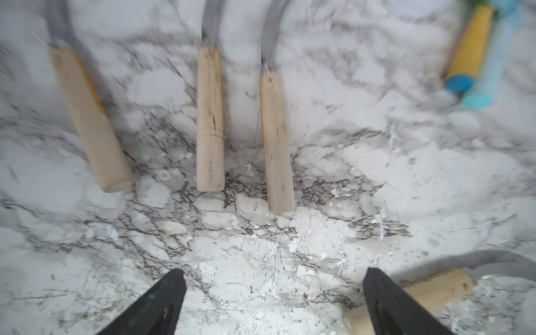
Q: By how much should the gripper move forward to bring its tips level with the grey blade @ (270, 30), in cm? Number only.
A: 17.9
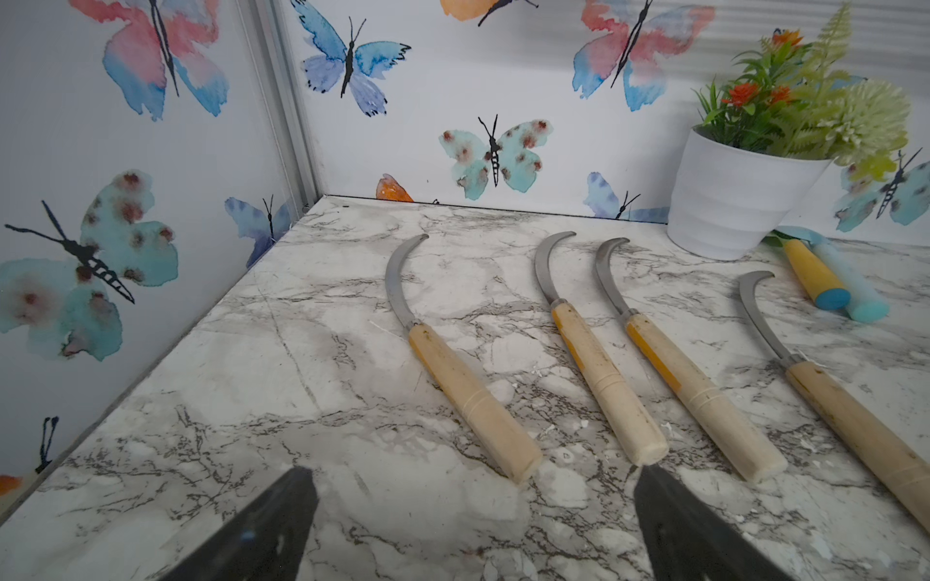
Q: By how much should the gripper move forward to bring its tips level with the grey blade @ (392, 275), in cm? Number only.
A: 23.1
